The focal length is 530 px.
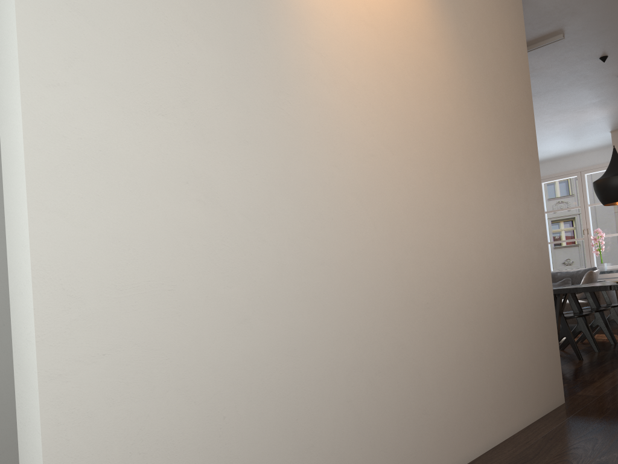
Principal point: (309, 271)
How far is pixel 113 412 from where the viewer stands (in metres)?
1.20

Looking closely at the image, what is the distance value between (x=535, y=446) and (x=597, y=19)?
138 inches

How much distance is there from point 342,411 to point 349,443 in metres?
0.11

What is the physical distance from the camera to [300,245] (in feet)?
5.59

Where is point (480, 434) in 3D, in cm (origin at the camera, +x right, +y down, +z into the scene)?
(80, 75, 248)

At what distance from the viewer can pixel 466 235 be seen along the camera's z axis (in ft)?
8.40

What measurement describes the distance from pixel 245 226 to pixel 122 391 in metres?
0.57

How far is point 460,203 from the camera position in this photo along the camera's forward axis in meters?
2.55

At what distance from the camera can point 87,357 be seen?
1.17m

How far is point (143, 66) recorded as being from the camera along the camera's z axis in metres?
1.34

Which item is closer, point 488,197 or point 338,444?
point 338,444

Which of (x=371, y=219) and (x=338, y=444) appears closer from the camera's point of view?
(x=338, y=444)

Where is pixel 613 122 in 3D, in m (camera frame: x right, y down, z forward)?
(4.12, -2.02, 7.22)

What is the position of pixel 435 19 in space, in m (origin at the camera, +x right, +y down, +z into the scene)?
(0.60, -1.20, 2.54)

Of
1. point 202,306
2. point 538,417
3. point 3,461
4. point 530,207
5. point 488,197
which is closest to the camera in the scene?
point 202,306

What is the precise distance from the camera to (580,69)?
5.23 m

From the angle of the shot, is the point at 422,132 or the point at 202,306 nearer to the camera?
the point at 202,306

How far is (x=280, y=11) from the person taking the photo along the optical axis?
1740mm

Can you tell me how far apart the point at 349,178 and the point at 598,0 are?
328 cm

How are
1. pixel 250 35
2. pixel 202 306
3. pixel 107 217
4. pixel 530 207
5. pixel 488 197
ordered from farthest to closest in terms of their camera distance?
1. pixel 530 207
2. pixel 488 197
3. pixel 250 35
4. pixel 202 306
5. pixel 107 217

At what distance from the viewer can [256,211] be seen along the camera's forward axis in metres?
1.58

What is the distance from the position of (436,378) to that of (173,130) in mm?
1468

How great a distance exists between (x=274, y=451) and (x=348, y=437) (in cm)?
34
